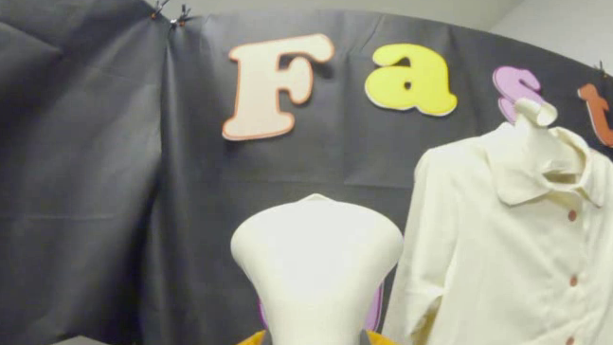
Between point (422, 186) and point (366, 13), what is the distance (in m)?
0.75

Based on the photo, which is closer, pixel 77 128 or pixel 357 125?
pixel 77 128

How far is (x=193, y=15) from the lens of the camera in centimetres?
80.9

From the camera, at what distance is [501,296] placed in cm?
25.5

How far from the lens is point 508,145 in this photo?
32.6 centimetres

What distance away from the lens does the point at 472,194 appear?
0.31 metres

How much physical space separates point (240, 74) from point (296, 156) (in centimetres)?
28.6

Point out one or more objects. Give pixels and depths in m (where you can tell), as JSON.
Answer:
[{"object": "white garment steamer", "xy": [316, 295], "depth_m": 0.125}, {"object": "cream shirt", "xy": [523, 276], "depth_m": 0.262}, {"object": "black cloth wall", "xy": [20, 181]}]

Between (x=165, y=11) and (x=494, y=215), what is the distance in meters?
1.00

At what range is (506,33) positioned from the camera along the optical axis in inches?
68.86

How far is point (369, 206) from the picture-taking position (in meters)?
0.63

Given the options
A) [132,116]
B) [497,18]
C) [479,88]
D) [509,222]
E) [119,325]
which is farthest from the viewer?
[497,18]

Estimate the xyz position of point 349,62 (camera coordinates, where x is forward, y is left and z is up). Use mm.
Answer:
(742, -105, 325)

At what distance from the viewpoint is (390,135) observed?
26.79 inches

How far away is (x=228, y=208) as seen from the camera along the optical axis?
2.117 ft

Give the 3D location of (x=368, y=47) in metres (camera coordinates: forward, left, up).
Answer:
(0.761, -0.159, 0.387)

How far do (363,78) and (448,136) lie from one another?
0.860 feet

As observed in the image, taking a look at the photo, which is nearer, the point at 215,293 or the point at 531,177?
the point at 531,177
